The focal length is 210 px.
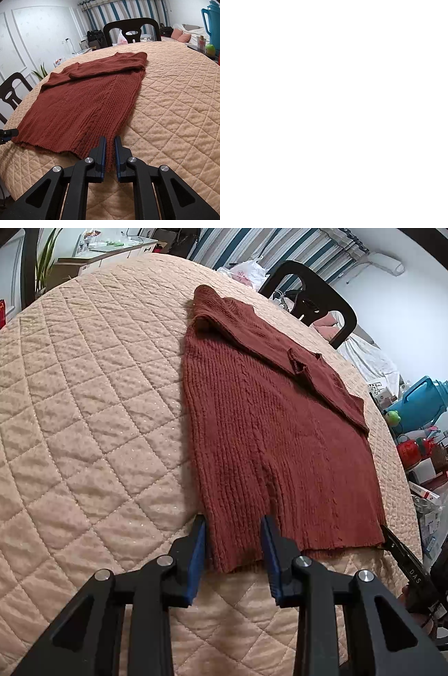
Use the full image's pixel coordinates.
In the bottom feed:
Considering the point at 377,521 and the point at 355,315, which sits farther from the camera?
the point at 355,315

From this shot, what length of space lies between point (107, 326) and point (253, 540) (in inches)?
8.74

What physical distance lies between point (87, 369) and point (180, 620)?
17.8cm

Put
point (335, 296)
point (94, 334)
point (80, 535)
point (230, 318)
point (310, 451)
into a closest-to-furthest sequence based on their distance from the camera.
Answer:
point (80, 535)
point (94, 334)
point (310, 451)
point (230, 318)
point (335, 296)

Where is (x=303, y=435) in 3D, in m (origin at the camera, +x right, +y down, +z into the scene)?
(0.081, -0.018, 0.208)

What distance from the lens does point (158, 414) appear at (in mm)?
143

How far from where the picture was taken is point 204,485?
4.95 inches

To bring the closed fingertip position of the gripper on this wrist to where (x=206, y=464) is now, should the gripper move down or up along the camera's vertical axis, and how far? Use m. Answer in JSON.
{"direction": "up", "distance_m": 0.035}

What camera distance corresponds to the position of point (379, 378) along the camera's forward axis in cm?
161.8

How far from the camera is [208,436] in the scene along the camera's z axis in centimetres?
14.4

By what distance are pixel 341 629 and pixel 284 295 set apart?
3.821m

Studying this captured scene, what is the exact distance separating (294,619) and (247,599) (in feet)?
0.160

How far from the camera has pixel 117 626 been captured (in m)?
0.047

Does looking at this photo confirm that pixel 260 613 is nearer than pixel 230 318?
Yes

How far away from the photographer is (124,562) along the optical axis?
91 mm

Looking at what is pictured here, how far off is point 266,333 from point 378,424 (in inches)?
16.95

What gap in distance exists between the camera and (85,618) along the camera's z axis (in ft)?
0.140

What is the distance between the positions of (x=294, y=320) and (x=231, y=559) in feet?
2.094

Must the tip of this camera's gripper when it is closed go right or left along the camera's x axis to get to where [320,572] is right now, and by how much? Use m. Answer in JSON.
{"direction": "right", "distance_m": 0.031}

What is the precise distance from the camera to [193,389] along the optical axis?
6.25 inches

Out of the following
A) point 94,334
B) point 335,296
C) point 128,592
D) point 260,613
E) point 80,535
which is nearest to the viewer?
point 128,592

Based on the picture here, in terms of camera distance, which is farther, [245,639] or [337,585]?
[245,639]

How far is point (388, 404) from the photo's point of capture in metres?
0.627

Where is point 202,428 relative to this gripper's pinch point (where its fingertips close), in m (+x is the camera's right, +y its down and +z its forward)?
(-0.020, -0.059, 0.017)

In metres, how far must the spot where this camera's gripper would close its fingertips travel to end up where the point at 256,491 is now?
0.027

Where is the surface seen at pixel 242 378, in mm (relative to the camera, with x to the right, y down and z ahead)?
(18, -73, 199)

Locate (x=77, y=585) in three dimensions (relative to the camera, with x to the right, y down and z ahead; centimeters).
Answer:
(-7.5, 6.5, 7.1)
